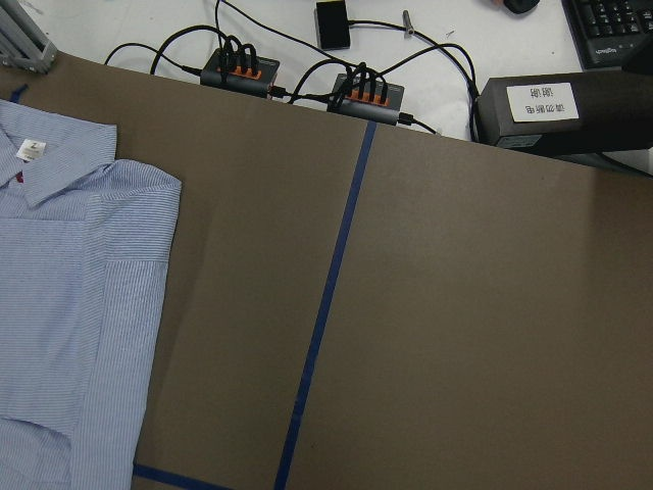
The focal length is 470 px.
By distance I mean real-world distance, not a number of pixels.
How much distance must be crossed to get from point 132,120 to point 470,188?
38.0 cm

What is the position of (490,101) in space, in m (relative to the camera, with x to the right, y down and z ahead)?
(0.201, -0.176, 0.584)

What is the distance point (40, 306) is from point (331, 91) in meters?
0.439

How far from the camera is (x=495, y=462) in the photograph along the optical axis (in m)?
0.433

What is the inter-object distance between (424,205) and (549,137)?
8.04 inches

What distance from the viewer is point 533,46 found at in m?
0.673

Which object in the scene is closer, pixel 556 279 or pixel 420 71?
pixel 556 279

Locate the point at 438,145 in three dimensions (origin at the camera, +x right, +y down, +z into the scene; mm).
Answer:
(121, -107, 517)

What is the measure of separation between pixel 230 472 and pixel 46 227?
0.311m

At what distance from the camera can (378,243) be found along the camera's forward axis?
48.8cm

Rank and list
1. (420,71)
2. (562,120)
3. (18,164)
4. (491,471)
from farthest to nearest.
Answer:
(420,71), (562,120), (18,164), (491,471)

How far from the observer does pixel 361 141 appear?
51.9 cm

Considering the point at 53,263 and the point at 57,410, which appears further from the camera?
the point at 53,263

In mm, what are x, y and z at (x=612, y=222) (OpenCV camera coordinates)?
(299, -23, 494)

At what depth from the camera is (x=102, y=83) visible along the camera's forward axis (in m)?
0.537

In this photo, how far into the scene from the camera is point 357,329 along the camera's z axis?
0.465 metres

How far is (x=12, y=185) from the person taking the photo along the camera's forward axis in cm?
50.5

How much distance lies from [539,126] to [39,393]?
606 mm

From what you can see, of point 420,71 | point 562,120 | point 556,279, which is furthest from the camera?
point 420,71

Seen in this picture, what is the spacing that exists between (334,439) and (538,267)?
10.43 inches

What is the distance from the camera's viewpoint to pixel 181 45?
67.5 centimetres

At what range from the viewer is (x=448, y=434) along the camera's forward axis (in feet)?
1.441

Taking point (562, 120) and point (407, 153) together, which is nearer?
point (407, 153)
